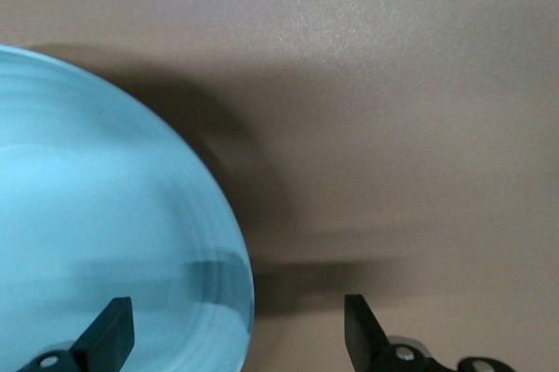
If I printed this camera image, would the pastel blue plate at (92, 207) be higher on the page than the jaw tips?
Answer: yes
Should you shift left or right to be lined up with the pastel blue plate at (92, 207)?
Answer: left
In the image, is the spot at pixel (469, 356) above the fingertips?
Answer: no
